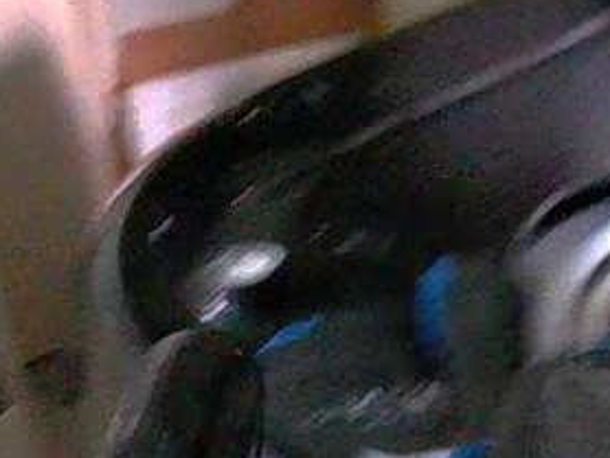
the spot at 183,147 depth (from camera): 33 centimeters.
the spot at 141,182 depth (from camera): 31 centimeters.
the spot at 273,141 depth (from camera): 34 centimeters.
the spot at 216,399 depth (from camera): 8 centimeters.
